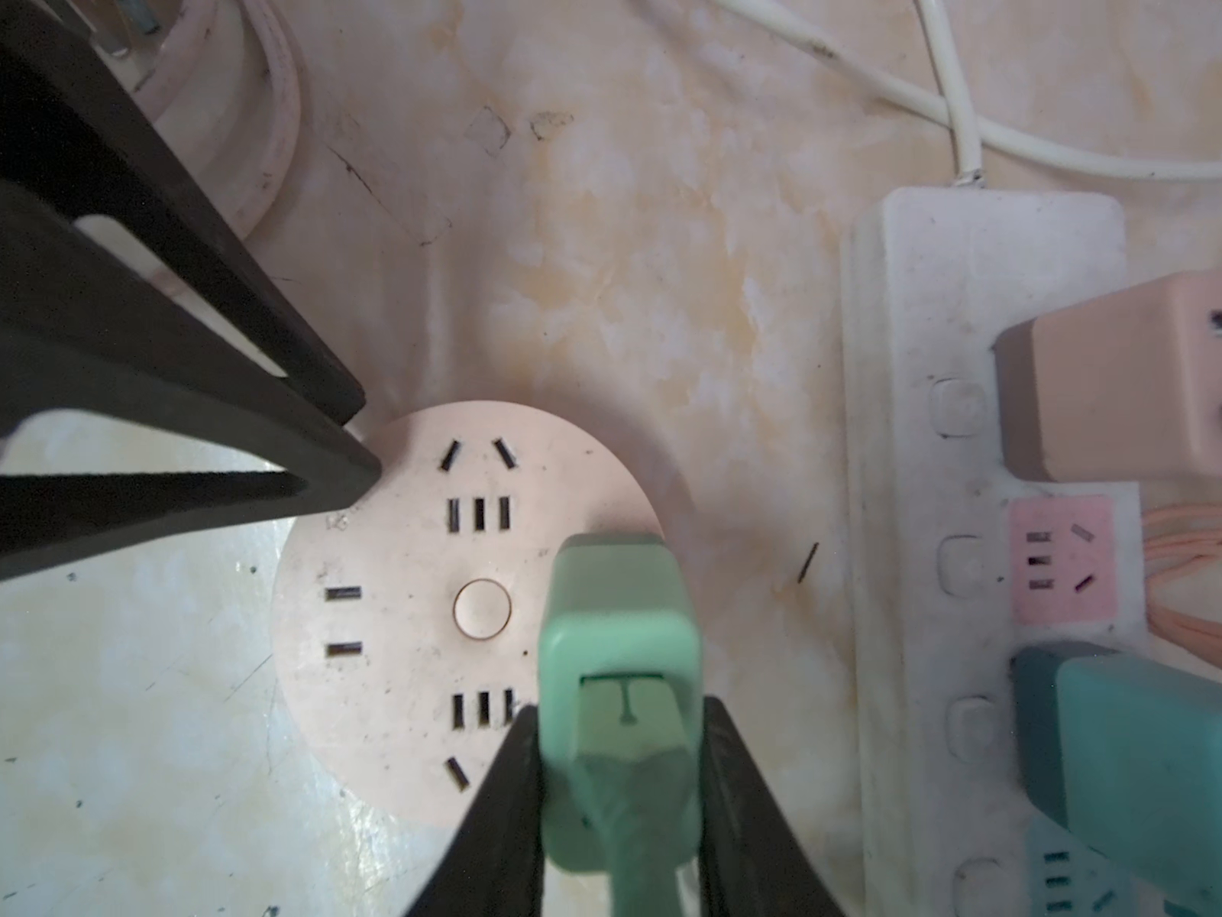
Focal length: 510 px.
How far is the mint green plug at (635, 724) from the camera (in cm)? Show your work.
Physical span ≈ 2.6 cm
Edges: (538, 724), (703, 724)
Span in pixels = 703 − 538 = 165 px
Depth = focal length × physical span ÷ span in pixels = 510 × 2.6 ÷ 165 = 8.0 cm
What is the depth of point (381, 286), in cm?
15.8
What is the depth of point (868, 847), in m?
0.165
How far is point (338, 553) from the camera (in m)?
0.127
